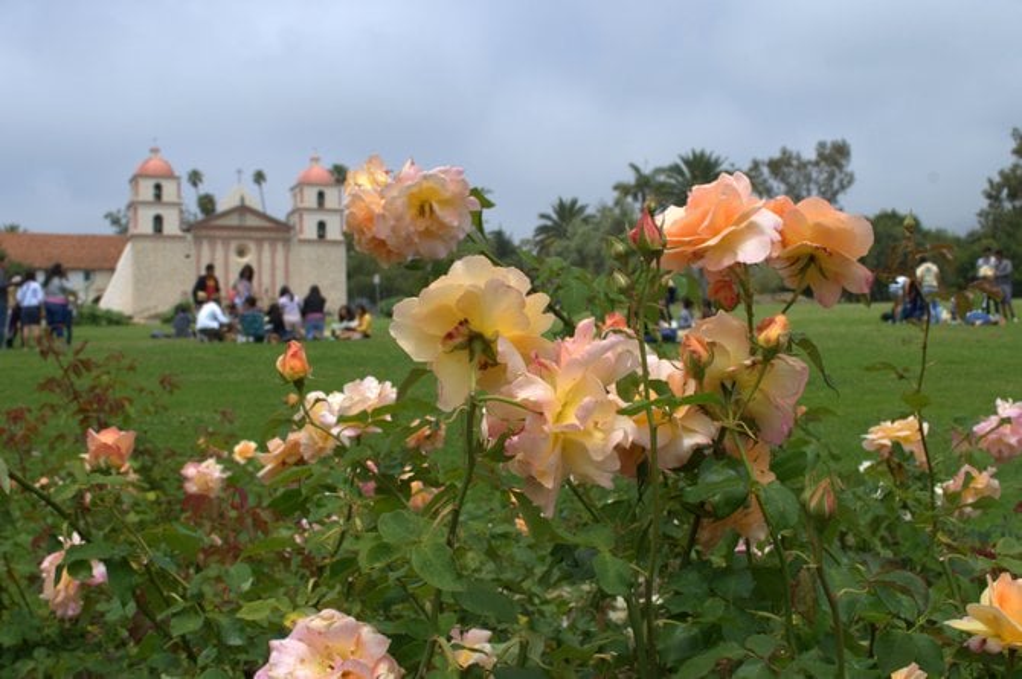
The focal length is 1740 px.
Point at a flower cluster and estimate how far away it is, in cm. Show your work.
Pixel: (768, 240)
Edges: (659, 222), (864, 255)
Size in pixels = sqrt((864 - 659)^2 + (255 - 222)^2) = 208 px
True size: about 13.8 cm
Distance = focal length * true size / size in pixels = 1740 * 13.8 / 208 = 115.4 cm
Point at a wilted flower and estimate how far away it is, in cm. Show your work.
Pixel: (566, 414)
Edges: (530, 498), (595, 324)
Size in pixels = sqrt((595 - 530)^2 + (498 - 324)^2) = 186 px
True size: about 12.0 cm
Distance = focal length * true size / size in pixels = 1740 * 12.0 / 186 = 112.3 cm
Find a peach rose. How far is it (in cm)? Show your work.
Pixel: (472, 327)
Edges: (409, 354), (545, 295)
Size in pixels = sqrt((545 - 409)^2 + (354 - 295)^2) = 148 px
True size: about 9.6 cm
Distance = focal length * true size / size in pixels = 1740 * 9.6 / 148 = 112.9 cm
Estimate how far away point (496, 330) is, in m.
1.132
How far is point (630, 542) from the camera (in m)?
1.179
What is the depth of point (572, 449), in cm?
112.6
